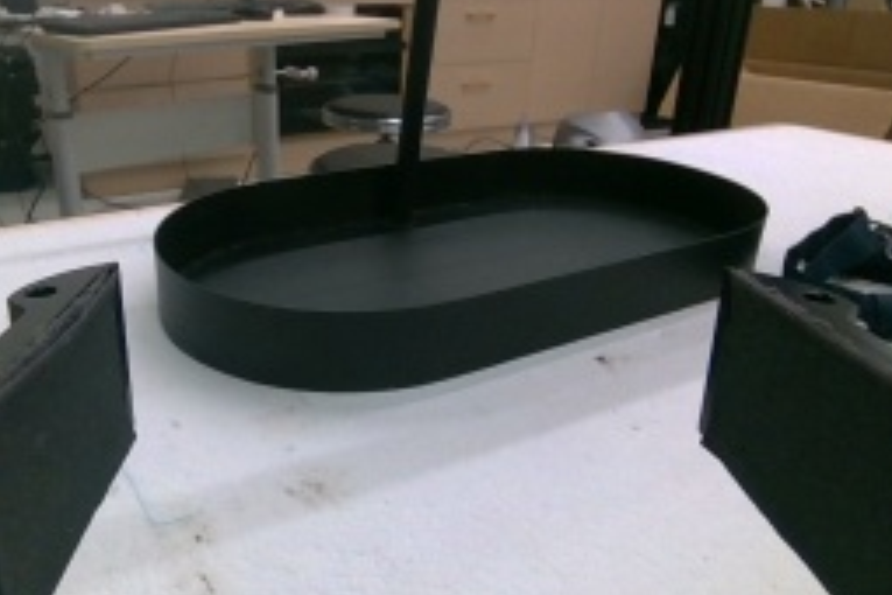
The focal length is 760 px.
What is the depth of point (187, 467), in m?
0.22
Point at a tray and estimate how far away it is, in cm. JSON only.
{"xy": [400, 320], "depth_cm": 25.2}
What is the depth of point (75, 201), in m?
1.84
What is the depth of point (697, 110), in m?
1.40
